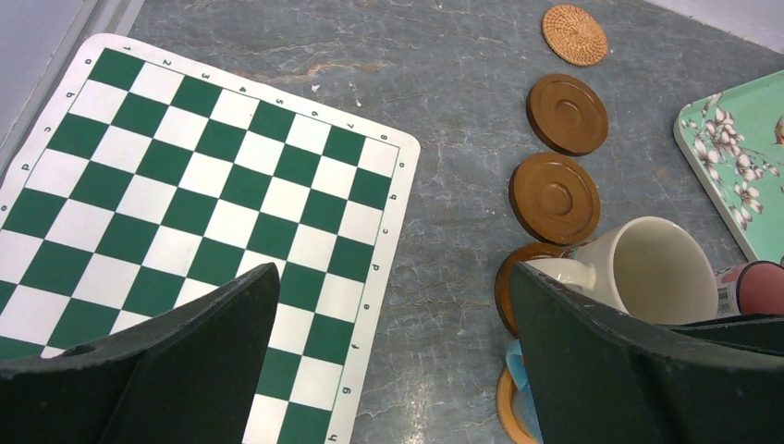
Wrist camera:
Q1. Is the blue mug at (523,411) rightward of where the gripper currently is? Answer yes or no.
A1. Yes

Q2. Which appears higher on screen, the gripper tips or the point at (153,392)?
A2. The gripper tips are higher in the image.

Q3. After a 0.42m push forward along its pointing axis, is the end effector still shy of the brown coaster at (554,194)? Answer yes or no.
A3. No

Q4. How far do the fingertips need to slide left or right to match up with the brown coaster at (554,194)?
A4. Should be 0.178m right.

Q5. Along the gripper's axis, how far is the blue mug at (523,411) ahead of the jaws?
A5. 0.011m forward.

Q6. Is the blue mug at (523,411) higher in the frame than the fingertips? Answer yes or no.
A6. No.

